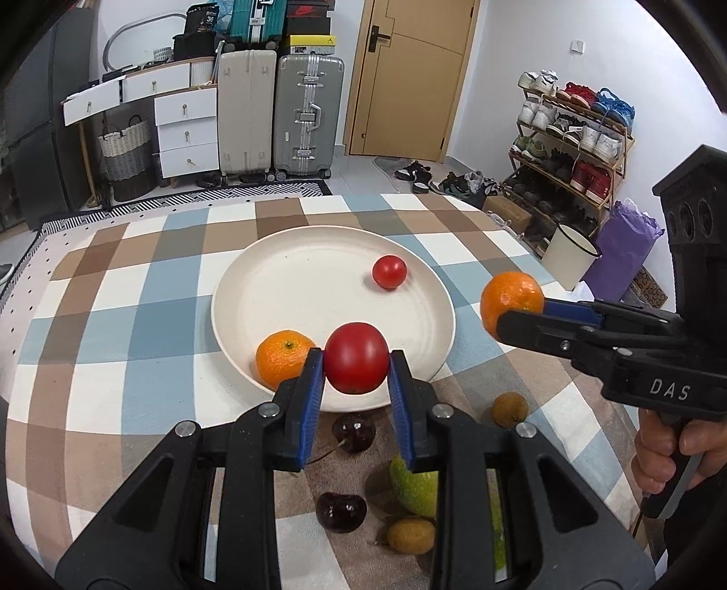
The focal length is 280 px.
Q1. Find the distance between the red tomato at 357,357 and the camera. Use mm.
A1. 112

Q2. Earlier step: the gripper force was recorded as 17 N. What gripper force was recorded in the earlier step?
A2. 17 N

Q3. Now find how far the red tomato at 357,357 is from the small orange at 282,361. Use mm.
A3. 109

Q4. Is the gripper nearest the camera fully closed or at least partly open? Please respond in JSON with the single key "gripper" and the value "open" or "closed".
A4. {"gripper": "open"}

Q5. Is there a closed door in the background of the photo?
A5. Yes, there is a closed door in the background.

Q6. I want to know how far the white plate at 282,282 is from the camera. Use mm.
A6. 312

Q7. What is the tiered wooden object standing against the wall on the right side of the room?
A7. It is a rack holding many pairs of shoes.

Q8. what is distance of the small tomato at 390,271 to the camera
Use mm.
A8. 317

